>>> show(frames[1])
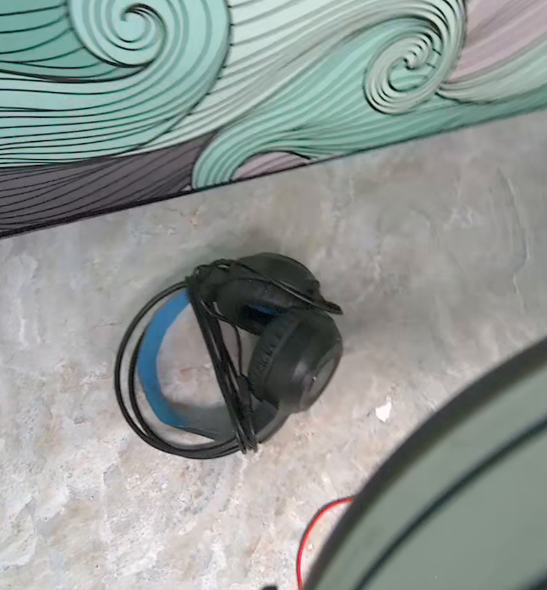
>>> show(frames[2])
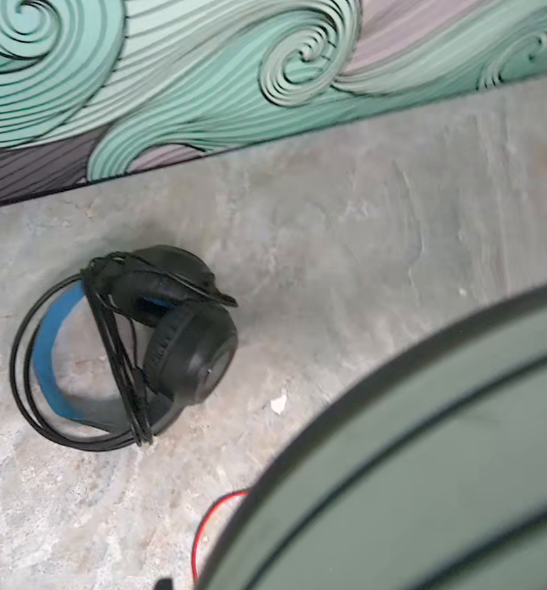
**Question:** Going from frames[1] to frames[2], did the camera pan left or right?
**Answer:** right

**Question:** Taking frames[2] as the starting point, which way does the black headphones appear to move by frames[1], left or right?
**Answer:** right

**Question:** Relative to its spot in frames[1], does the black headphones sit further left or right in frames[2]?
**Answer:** left

